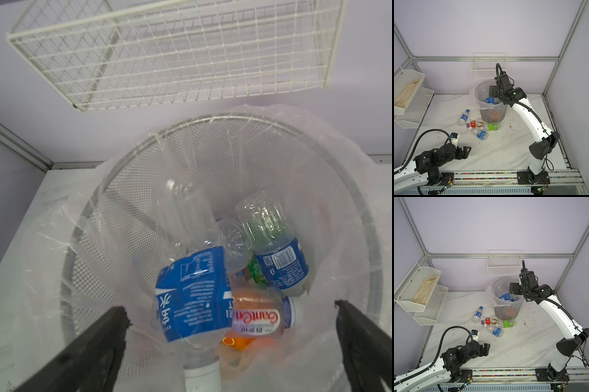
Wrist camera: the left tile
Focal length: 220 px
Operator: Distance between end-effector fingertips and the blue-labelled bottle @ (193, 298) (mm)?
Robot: 134
